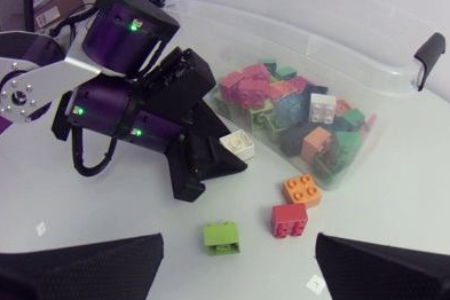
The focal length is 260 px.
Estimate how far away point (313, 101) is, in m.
0.209
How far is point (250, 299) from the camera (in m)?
0.223
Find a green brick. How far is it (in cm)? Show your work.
Position in the image: (220, 237)
Edge pixels: (202, 240), (239, 236)
Size in pixels = √((239 - 202)² + (240 - 236)²) = 37 px
Physical size ≈ 3.3 cm
Depth = focal length · physical size / size in pixels = 260 · 3.3 / 37 = 23.2 cm
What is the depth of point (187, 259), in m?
0.249
